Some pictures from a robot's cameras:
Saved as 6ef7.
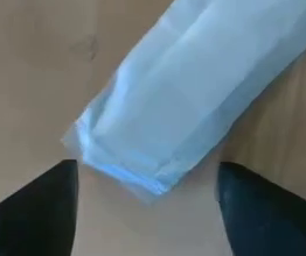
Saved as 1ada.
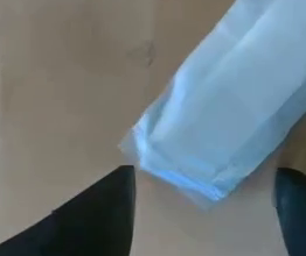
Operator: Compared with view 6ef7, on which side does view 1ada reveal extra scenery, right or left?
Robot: Left
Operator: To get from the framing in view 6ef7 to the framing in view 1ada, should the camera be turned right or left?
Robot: Left
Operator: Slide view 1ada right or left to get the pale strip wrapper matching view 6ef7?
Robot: Left
